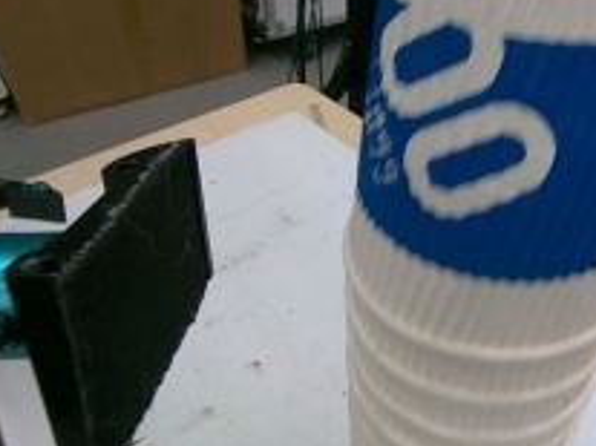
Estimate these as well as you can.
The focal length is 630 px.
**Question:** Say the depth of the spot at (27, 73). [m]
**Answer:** 2.01 m

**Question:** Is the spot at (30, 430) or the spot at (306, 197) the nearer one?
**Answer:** the spot at (30, 430)

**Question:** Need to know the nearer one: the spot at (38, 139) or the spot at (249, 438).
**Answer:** the spot at (249, 438)

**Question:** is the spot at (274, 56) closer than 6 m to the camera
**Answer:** yes

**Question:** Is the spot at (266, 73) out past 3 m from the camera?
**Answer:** no

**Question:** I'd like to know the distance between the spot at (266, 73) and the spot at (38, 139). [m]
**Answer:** 0.77 m

